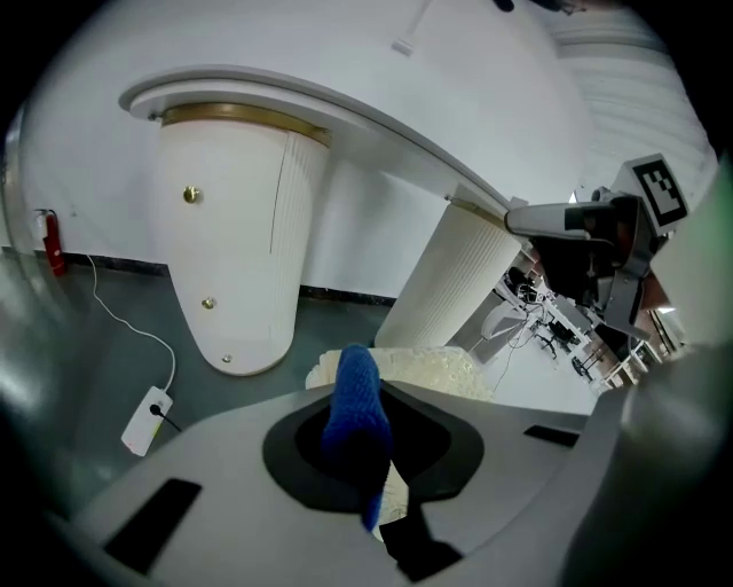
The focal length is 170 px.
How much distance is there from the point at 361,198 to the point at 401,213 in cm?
21.3

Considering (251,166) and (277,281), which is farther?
(277,281)

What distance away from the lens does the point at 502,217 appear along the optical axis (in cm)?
34.6

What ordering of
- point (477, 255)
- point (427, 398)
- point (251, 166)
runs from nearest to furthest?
point (427, 398) < point (251, 166) < point (477, 255)

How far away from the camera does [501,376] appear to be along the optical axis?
145.3 cm

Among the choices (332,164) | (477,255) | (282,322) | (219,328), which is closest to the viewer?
(219,328)

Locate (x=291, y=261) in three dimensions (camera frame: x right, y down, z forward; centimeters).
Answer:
(-18.4, -8.5, 40.8)

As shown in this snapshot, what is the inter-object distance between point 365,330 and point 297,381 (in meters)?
0.443

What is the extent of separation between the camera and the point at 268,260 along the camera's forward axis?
33.5cm

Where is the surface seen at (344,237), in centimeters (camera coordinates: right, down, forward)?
(-10.2, -28.1, 80.6)

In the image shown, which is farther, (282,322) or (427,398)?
(282,322)

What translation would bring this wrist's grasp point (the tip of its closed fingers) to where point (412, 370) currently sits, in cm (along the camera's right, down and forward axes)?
(7.3, 7.5, 16.7)

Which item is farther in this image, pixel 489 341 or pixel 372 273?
pixel 489 341

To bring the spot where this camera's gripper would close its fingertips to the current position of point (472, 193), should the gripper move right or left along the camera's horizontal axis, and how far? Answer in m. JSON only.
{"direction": "right", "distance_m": 0.214}

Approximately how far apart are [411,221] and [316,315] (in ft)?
2.275

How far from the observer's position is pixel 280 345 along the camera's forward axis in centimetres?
55.5

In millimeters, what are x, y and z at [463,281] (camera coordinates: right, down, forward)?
(299, -45, 488)

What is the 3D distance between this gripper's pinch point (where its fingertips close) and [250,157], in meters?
0.332

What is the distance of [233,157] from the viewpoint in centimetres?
17.7

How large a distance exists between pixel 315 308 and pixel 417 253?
651mm

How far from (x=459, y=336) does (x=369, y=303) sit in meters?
0.723

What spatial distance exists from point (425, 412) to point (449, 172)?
35.1 centimetres

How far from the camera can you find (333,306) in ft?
3.245

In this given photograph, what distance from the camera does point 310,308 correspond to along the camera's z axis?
2.995 feet

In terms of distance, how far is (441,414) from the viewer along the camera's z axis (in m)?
0.066

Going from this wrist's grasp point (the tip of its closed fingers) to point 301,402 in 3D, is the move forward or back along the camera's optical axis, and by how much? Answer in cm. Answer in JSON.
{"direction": "back", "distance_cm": 3.1}

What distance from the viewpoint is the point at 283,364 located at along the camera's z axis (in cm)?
62.4
